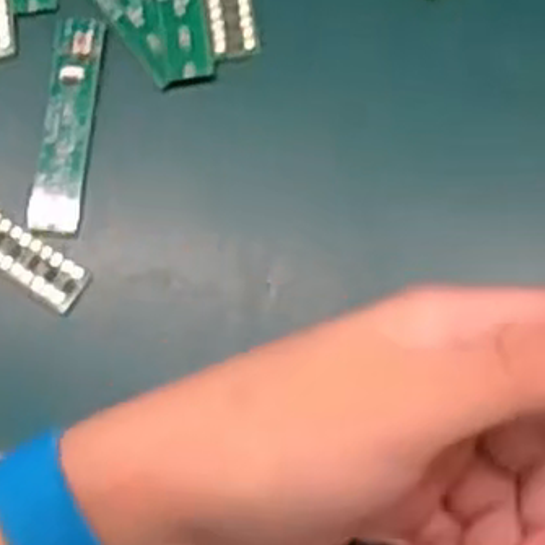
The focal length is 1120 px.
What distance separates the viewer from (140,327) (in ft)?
1.286

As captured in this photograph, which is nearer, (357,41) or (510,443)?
(510,443)

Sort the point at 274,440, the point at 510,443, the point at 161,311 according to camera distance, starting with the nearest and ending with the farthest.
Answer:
the point at 274,440 < the point at 510,443 < the point at 161,311

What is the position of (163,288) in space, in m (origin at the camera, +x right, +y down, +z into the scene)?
(-0.038, 0.006, 0.397)

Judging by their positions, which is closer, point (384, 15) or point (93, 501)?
point (93, 501)

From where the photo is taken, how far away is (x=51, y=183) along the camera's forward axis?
41.0 cm

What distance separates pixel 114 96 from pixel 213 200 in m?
0.056

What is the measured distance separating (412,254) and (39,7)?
0.172 meters

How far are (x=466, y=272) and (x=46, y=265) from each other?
148mm

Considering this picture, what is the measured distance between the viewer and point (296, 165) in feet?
1.343

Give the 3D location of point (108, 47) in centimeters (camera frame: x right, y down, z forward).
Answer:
(-6.1, -8.4, 42.2)

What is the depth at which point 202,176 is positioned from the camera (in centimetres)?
41.0

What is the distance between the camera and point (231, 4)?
424 millimetres

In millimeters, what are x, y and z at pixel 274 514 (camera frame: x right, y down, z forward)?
(0, 53, 243)

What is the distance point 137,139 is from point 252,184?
0.047m

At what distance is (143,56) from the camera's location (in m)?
0.421

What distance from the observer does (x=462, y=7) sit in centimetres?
42.3

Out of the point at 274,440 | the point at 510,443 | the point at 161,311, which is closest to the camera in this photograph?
the point at 274,440

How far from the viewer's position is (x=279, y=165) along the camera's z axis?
1.345ft

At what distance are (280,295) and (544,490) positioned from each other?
14.4 cm

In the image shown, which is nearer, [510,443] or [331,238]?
[510,443]

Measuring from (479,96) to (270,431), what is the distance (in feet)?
0.699

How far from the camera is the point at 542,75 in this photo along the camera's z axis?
0.413 meters
